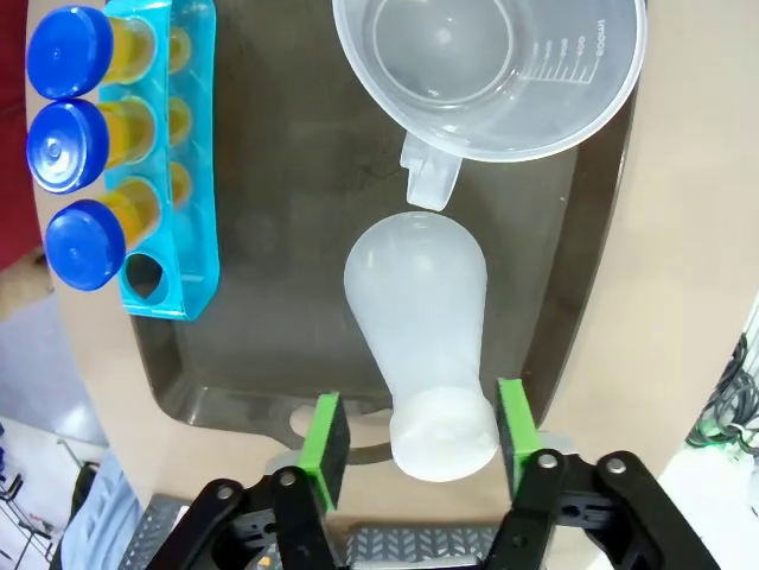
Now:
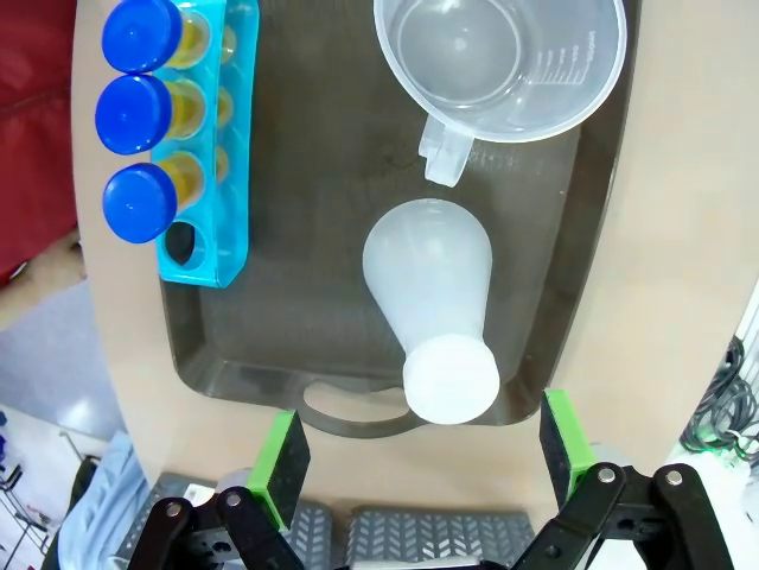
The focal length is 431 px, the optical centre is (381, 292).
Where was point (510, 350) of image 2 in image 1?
[509, 367]
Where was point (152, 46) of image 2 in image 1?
[78, 67]
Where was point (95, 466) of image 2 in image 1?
[94, 472]
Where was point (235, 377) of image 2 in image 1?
[218, 402]
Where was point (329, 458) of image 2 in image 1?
hidden
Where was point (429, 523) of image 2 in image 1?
[429, 537]
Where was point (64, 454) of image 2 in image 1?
[63, 462]
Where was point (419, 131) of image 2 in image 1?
[400, 138]
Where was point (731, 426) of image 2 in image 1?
[734, 420]
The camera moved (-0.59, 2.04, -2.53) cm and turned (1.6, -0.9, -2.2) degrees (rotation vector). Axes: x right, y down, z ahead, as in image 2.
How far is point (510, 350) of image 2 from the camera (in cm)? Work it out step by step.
Match in image 1: (509, 367)
Lens distortion: small
With the camera's turn undone = (509, 367) rotated by (-1.6, 0.9, 2.2) degrees = (514, 385)
Parallax in y = 385 - 350 = 35 px
Pixels from centre = 385 - 292 = 93 px
Depth = (focal length · move down - pixels from centre · move ahead) / parallax = (431 · 2.04 - 93 · (-2.53)) / 35 = (879.24 - (-235.29)) / 35 = 1114.53 / 35 = 31.8 cm
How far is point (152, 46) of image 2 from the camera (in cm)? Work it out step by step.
Match in image 1: (78, 67)
Lens distortion: too large to triangulate
Depth ≈ 13.2 cm
